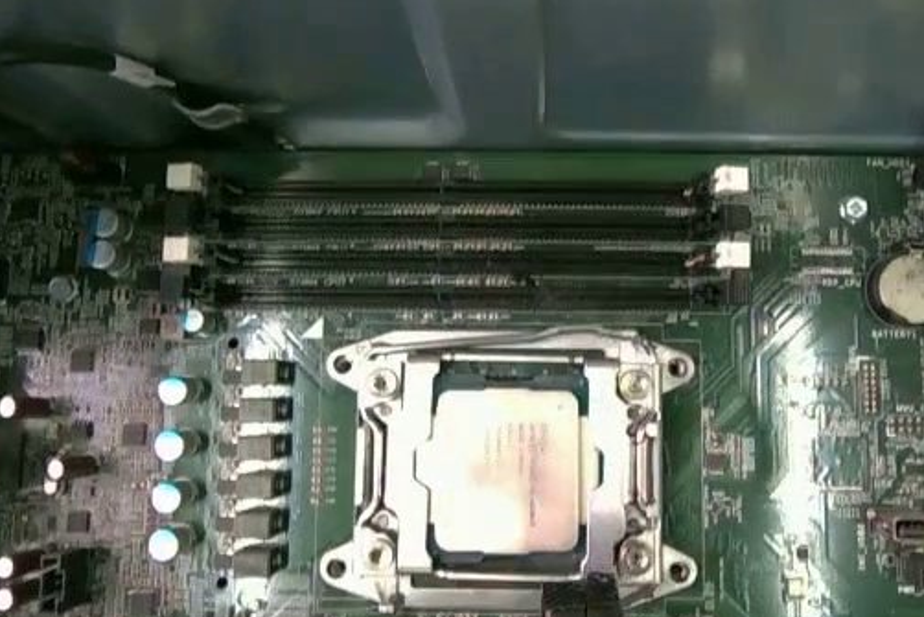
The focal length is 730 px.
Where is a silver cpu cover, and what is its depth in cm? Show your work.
Position in the image: (508, 446)
Edge pixels: (356, 472), (661, 467)
Apparent size = √((661 − 356)² + (472 − 467)²) = 305 px
Physical size ≈ 8.3 cm
Depth = focal length × physical size ÷ apparent size = 730 × 8.3 ÷ 305 = 19.9 cm
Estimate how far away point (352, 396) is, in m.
0.20
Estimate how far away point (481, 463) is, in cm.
19.5
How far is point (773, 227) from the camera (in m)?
0.21
